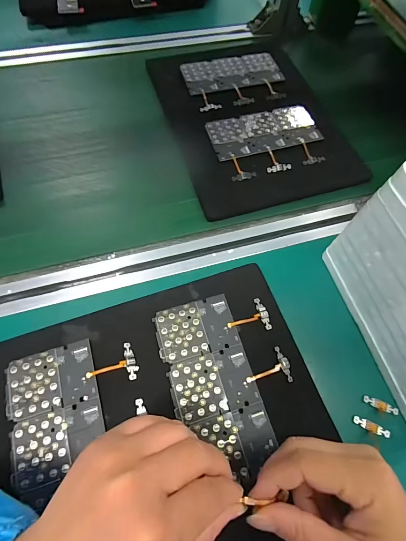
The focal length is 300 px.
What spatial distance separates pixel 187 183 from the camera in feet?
1.380

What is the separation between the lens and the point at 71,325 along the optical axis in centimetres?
30.8

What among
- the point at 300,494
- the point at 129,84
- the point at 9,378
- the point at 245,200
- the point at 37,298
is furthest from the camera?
the point at 129,84

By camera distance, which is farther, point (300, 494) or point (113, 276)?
point (113, 276)

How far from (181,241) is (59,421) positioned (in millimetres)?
231

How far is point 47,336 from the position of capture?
0.986 ft

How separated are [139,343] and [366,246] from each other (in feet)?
0.802

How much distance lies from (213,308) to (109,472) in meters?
0.188

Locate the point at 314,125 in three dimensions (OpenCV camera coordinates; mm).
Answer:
(170, -221, 460)

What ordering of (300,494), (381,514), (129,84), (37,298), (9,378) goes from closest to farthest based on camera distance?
(381,514)
(300,494)
(9,378)
(37,298)
(129,84)

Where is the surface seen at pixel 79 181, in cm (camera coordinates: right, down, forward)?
(-17.2, -12.3, 41.8)

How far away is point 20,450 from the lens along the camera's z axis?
25.8 centimetres

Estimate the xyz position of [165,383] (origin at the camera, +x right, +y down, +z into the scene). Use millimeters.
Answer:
(-35, 107, 285)

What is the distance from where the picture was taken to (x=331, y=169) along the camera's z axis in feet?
1.413

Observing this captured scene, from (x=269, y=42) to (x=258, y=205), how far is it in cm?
37.7

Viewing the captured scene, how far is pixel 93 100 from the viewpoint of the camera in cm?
49.7

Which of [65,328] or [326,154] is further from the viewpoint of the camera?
[326,154]

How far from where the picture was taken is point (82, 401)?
0.276 m

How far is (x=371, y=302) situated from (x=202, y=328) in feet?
0.581

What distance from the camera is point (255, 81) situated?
50.3cm

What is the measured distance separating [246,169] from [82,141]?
251mm

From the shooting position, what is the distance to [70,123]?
0.469 m

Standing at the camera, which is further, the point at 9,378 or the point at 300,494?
the point at 9,378
